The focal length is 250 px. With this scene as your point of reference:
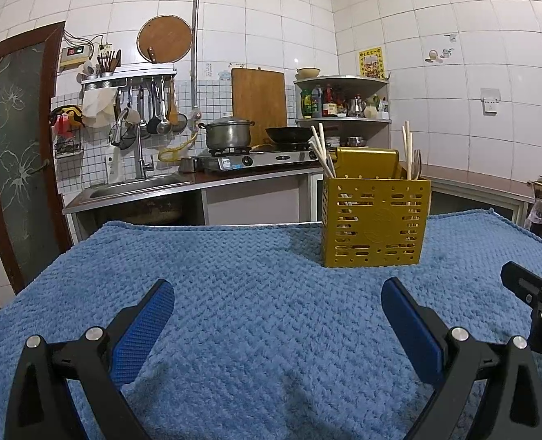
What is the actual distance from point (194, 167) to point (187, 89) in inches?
20.26

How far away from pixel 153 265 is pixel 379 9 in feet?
7.594

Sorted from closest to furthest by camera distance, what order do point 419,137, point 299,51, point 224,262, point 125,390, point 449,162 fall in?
point 125,390 < point 224,262 < point 449,162 < point 419,137 < point 299,51

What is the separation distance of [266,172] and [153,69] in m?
0.924

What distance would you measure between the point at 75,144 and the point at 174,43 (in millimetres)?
852

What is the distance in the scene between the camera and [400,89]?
1523 millimetres

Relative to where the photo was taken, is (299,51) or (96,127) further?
(299,51)

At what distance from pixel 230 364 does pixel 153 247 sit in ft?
0.980

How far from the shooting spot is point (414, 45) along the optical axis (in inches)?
50.51

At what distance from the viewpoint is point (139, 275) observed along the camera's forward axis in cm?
32.6

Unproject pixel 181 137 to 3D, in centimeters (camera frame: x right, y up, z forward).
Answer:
(-55.6, 50.5, 143.3)

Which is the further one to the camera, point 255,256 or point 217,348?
point 255,256

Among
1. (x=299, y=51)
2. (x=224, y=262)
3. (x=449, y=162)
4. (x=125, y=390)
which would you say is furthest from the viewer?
(x=299, y=51)

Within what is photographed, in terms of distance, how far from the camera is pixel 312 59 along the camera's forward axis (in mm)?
1795

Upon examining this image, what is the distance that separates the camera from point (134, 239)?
44.7 centimetres

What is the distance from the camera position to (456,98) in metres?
1.179

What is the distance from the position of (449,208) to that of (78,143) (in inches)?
79.21

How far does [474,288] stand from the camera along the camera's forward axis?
0.247 metres

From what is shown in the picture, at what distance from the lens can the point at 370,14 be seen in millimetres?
1461

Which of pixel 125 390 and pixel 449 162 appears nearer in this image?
pixel 125 390

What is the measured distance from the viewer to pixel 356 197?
12.31 inches

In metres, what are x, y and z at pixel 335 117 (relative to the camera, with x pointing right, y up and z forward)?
(0.460, 0.728, 1.655)

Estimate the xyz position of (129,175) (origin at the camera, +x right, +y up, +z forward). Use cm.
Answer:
(-83.8, 25.6, 131.1)
